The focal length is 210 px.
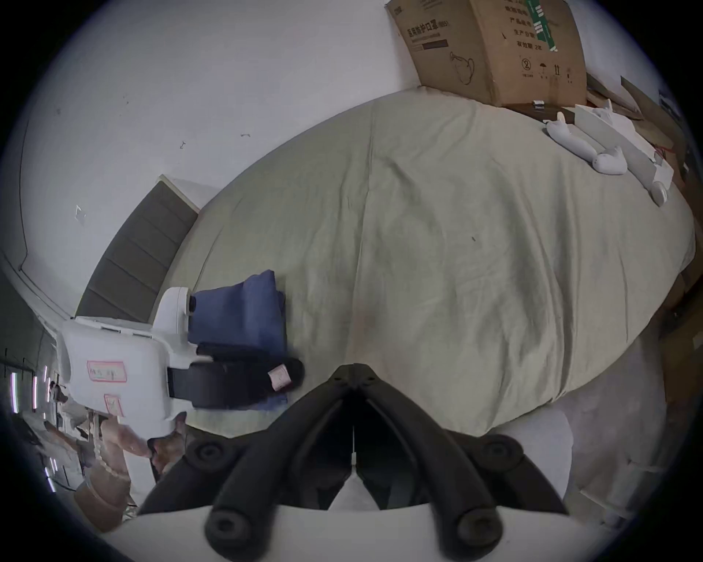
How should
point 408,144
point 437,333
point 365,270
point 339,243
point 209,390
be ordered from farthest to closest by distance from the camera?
1. point 408,144
2. point 339,243
3. point 365,270
4. point 437,333
5. point 209,390

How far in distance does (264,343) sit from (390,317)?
5.75 inches

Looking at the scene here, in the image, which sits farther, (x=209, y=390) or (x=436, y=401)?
(x=436, y=401)

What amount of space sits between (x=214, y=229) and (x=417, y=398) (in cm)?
76.8

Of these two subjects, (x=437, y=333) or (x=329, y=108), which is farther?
(x=329, y=108)

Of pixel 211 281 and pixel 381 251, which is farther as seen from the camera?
pixel 211 281

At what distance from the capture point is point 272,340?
0.735 ft

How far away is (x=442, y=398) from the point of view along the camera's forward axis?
0.473 ft

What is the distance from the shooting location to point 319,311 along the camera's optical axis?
24.1 cm

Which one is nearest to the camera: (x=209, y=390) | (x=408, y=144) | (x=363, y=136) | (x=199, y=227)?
(x=209, y=390)

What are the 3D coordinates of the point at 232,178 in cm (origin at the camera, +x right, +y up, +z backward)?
(-70.2, 60.8, -100.4)

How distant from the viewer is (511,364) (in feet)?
0.430

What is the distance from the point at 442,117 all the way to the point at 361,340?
551 millimetres

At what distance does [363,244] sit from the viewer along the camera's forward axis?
264 mm

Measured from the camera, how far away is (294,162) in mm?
581

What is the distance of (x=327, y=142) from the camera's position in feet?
1.869

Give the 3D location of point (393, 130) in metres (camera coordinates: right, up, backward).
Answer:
(0.107, 0.383, -0.429)

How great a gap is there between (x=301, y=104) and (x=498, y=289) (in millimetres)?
1117

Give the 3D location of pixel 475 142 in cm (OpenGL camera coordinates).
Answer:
(23.2, 25.9, -28.6)

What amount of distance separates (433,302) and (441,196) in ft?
0.517

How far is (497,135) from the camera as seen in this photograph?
0.276 meters

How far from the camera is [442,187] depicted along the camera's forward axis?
260 millimetres

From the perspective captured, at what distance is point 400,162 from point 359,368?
14.16 inches
